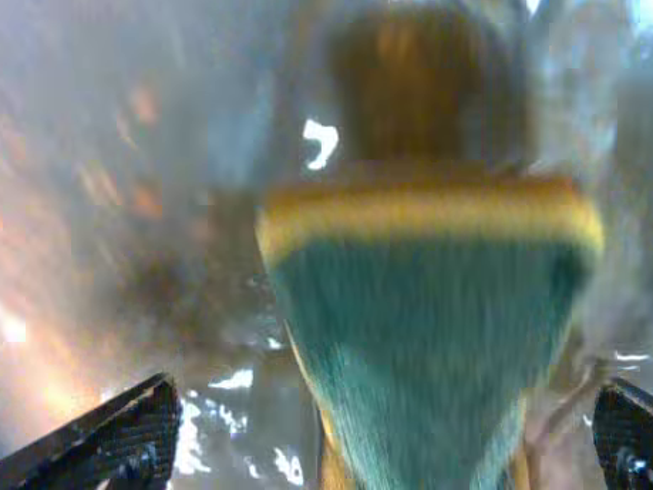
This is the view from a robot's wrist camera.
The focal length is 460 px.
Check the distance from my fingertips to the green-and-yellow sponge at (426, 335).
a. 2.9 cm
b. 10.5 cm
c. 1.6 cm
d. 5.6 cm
a
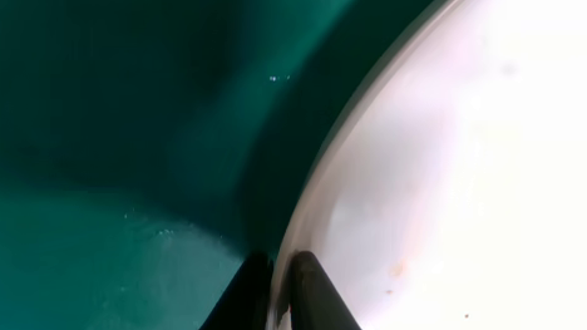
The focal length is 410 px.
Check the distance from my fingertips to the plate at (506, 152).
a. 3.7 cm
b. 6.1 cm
b
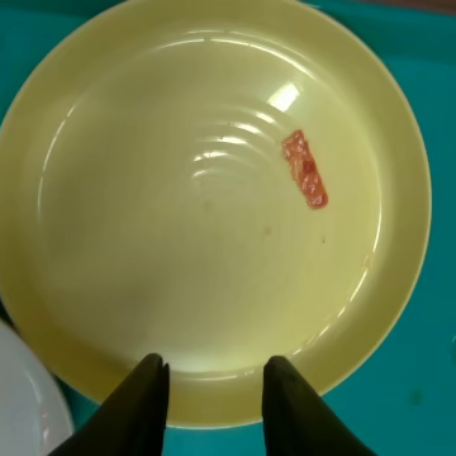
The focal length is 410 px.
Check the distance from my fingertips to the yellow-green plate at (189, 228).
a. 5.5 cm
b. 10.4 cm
b
